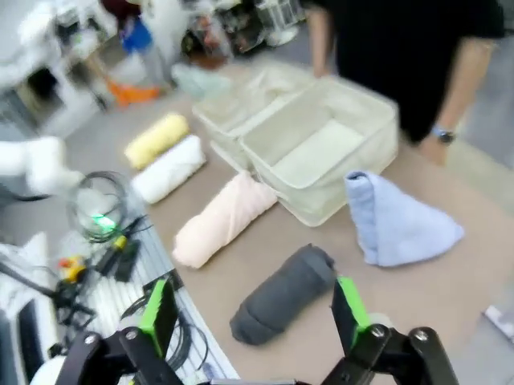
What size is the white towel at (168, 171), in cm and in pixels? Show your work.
Physical span ≈ 20.9 cm
Endpoints: (140, 194), (201, 146)
Span in the image = √((201 − 140)² + (194 − 146)²) = 78 px
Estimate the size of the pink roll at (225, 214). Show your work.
Physical span ≈ 24.5 cm
Endpoints: (175, 258), (262, 183)
Span in the image = √((262 − 175)² + (258 − 183)²) = 115 px
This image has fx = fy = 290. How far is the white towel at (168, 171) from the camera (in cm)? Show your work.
Depth = focal length × physical span ÷ span in the image = 290 × 20.9 ÷ 78 = 77.7 cm
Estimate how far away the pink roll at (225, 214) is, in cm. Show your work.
Depth = focal length × physical span ÷ span in the image = 290 × 24.5 ÷ 115 = 61.8 cm
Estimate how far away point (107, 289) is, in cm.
84.1
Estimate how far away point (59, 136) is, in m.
3.584
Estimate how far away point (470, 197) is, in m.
0.494
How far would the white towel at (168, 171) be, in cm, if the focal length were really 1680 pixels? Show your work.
Depth = focal length × physical span ÷ span in the image = 1680 × 20.9 ÷ 78 = 450.2 cm
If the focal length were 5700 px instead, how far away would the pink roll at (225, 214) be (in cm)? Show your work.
Depth = focal length × physical span ÷ span in the image = 5700 × 24.5 ÷ 115 = 1214.3 cm
